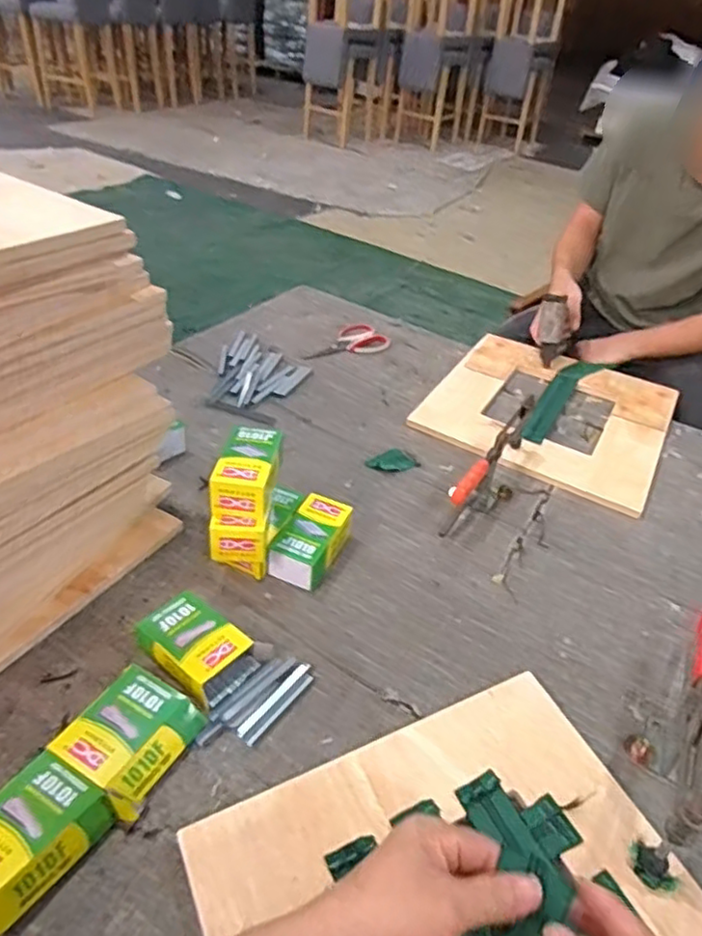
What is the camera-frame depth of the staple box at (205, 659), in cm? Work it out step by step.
Edges: (158, 608), (239, 686)
Real span across the view: about 12.4 cm
Span in pixels = sqrt((239 - 158)^2 + (686 - 608)^2) = 112 px
Focal length: about 650 px
Depth = focal length * real span / span in pixels = 650 * 12.4 / 112 = 72.0 cm
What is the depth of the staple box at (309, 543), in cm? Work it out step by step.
Edges: (334, 500), (284, 583)
Real span across the view: about 12.8 cm
Span in pixels = sqrt((334 - 284)^2 + (583 - 500)^2) = 97 px
Depth = focal length * real span / span in pixels = 650 * 12.8 / 97 = 85.8 cm
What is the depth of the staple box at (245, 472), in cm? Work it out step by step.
Edges: (243, 426), (243, 516)
Real span across the view: about 11.1 cm
Span in pixels = 516 - 426 = 90 px
Depth = focal length * real span / span in pixels = 650 * 11.1 / 90 = 80.2 cm
